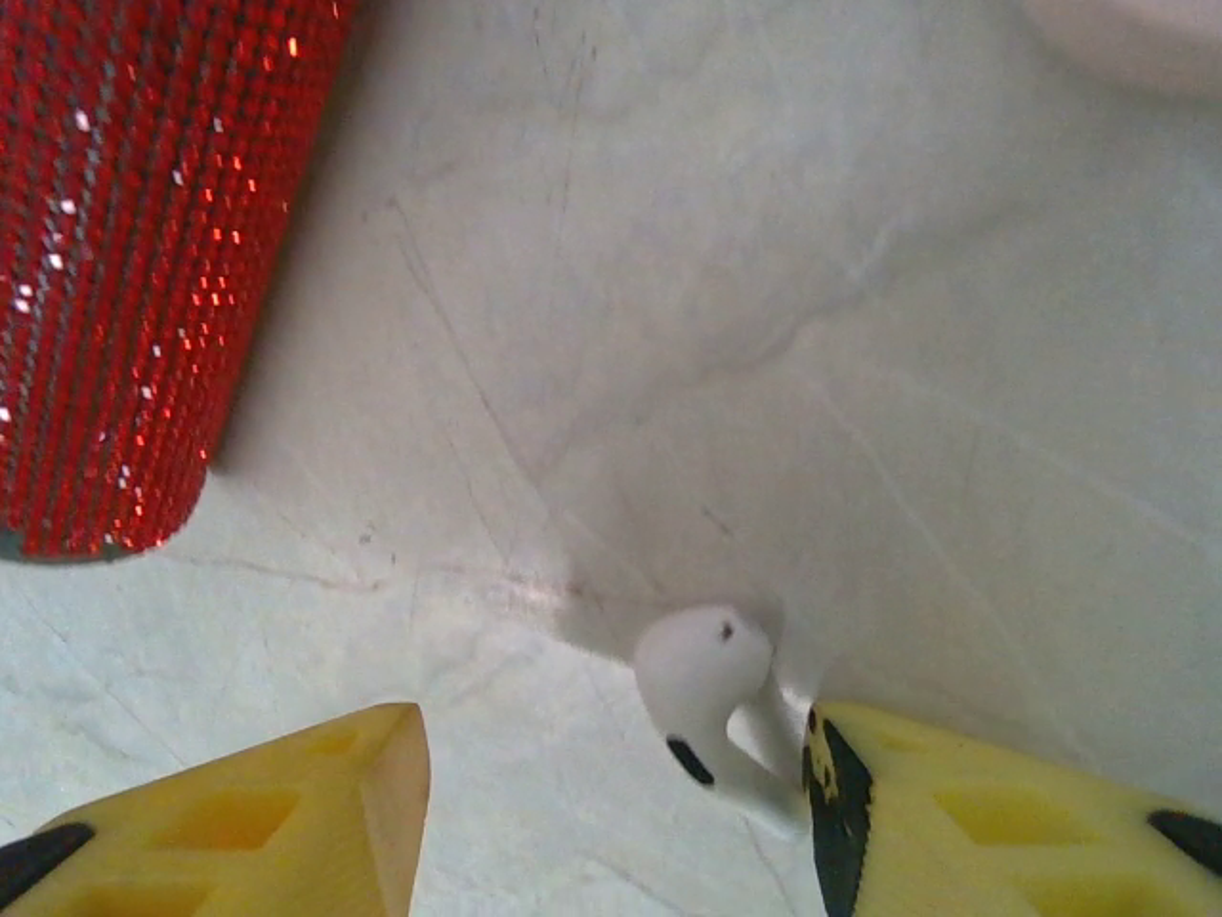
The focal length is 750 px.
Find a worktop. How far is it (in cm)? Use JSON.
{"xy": [802, 306], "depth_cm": 8.2}
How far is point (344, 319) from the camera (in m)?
0.11
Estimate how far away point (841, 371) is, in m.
0.08
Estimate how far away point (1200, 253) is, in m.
0.07
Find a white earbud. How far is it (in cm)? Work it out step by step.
Location: (711, 692)
Edge pixels: (691, 609), (740, 803)
Span in the image = √((740 - 691)² + (803 - 609)²) = 200 px
True span ≈ 2.4 cm
Distance from the camera = focal length × true span / span in the image = 750 × 2.4 / 200 = 9.0 cm
